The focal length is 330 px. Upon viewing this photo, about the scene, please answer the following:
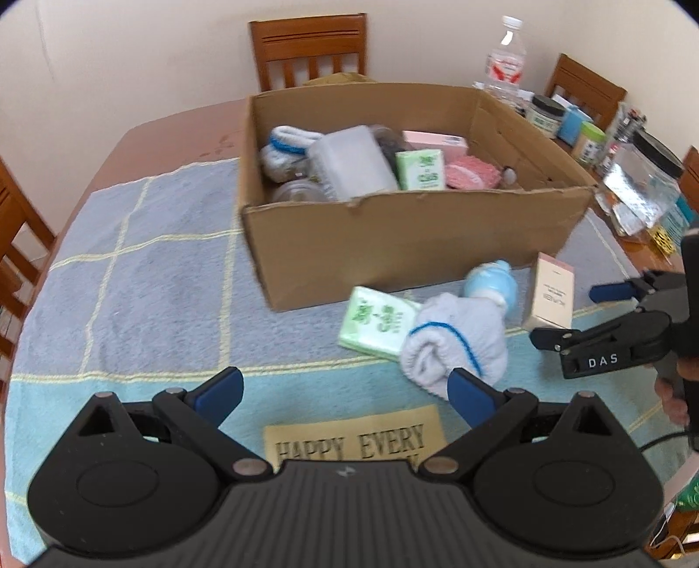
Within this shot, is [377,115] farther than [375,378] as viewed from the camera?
Yes

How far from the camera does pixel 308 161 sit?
1.031 ft

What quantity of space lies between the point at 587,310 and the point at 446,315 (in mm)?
185

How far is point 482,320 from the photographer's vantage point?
188 mm

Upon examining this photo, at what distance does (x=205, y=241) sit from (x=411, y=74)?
1.090 meters

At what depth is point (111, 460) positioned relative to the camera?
50 millimetres

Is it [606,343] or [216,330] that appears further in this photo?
[216,330]

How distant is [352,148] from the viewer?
27.1 cm

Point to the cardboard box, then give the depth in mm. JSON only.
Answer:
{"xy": [393, 245], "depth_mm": 208}

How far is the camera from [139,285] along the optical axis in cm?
26.2

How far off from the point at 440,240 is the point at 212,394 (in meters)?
0.171

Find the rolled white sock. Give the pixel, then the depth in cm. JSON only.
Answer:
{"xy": [455, 345], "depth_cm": 18.2}

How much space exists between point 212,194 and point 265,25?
0.804 metres

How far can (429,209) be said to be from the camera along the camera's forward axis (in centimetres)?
18.7

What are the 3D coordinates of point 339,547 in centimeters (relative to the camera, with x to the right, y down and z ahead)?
(-0.1, 3.9, 3.9)

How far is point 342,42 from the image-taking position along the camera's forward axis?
2.701 feet

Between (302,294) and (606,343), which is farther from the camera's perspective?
(302,294)

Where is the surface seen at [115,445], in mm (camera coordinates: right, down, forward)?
(-54, 35, 56)

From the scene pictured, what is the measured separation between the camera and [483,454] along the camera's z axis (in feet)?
0.205
